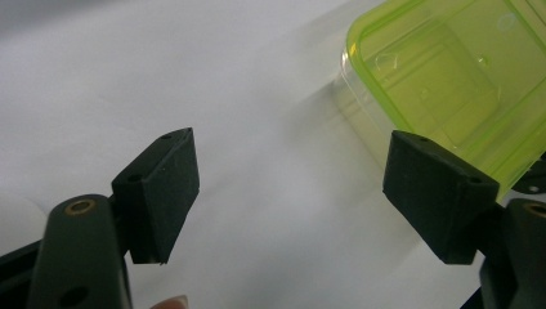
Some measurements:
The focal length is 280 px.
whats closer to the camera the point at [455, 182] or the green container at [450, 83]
point at [455, 182]
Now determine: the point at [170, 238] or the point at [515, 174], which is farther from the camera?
point at [515, 174]
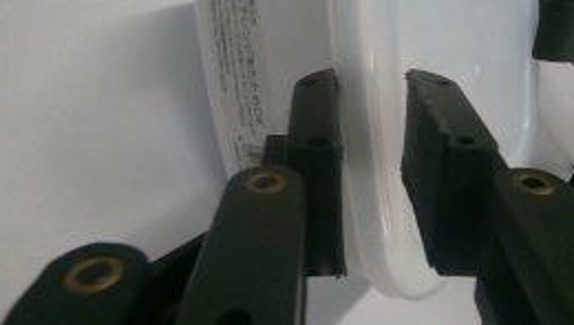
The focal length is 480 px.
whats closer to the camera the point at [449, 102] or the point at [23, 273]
point at [449, 102]
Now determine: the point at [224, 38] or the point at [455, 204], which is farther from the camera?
point at [224, 38]
